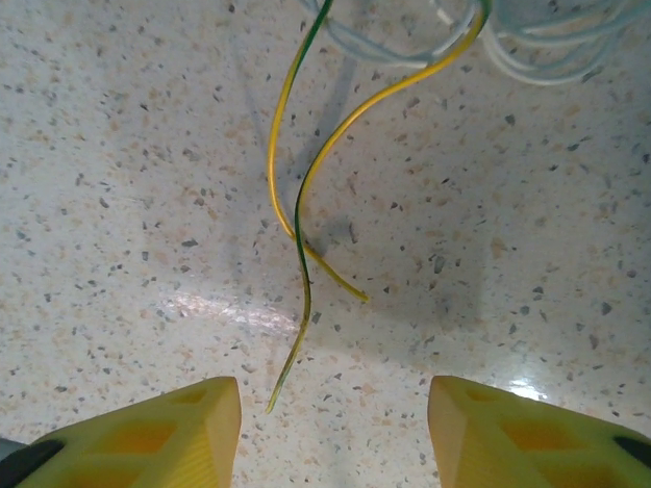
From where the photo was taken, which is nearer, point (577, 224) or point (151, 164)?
point (577, 224)

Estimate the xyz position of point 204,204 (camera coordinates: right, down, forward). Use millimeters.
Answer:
(-38, -12, 129)

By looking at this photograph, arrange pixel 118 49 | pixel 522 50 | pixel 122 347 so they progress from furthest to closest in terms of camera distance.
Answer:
pixel 122 347 > pixel 118 49 > pixel 522 50

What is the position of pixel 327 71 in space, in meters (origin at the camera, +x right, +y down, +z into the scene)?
(0.001, -0.048, 0.114)

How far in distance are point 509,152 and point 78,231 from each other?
14.1 cm

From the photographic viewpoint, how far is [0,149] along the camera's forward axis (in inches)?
5.59

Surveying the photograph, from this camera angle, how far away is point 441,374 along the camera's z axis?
122 millimetres

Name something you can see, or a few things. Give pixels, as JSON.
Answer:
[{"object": "cables", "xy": [298, 236]}]

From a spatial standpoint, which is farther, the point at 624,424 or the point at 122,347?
the point at 122,347

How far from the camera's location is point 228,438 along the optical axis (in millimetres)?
87

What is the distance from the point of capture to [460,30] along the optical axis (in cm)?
10.5

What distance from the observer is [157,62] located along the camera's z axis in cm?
12.4

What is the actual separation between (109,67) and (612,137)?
0.478ft

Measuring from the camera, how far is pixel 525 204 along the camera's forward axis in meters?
0.11

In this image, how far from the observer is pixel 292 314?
0.13 m

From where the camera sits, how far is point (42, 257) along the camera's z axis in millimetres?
147

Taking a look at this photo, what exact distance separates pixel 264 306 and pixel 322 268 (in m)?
0.02

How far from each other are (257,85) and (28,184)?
0.09 m
